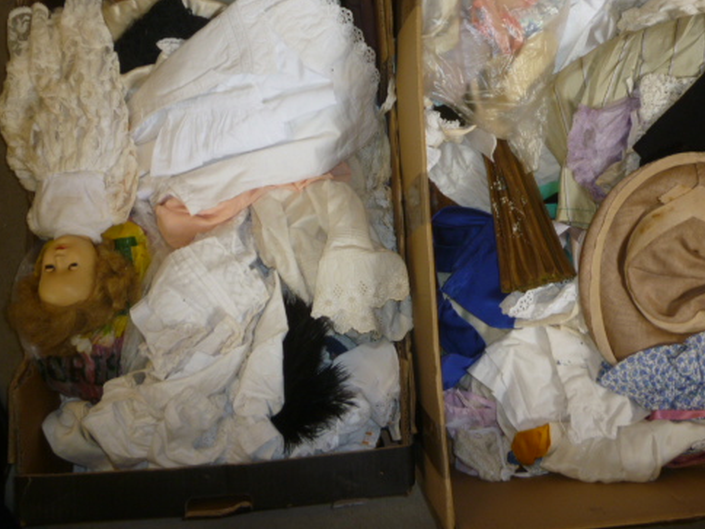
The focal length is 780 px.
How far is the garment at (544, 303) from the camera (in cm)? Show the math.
Edges: (502, 312), (578, 295)
Actual size ≈ 9.0 cm
Size in the image = √((578 − 502)² + (312 − 295)²) = 78 px
Depth = focal length × actual size / size in the image = 780 × 9.0 / 78 = 90.0 cm
